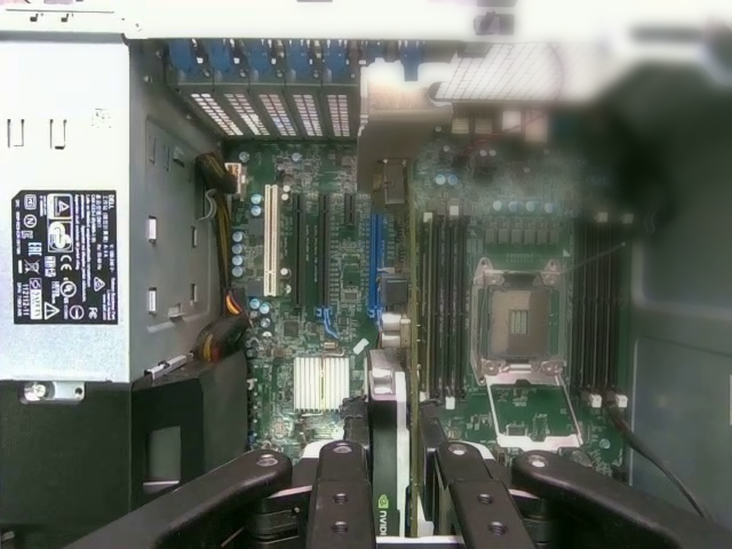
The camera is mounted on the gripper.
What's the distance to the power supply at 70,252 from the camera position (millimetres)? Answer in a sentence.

Its depth is about 215 mm.

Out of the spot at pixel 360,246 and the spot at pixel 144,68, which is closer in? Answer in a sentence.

The closer one is the spot at pixel 144,68.

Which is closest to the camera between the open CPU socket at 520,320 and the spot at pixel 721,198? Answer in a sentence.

The closer one is the spot at pixel 721,198.

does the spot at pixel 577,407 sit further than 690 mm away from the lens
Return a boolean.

false

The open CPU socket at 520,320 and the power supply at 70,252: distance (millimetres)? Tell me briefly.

About 307 mm.

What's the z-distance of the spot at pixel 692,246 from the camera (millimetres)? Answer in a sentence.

The camera is 300 mm from the spot at pixel 692,246.

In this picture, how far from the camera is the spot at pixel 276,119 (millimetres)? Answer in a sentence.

It's roughly 309 mm from the lens.

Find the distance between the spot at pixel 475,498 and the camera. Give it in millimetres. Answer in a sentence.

The camera is 86 mm from the spot at pixel 475,498.

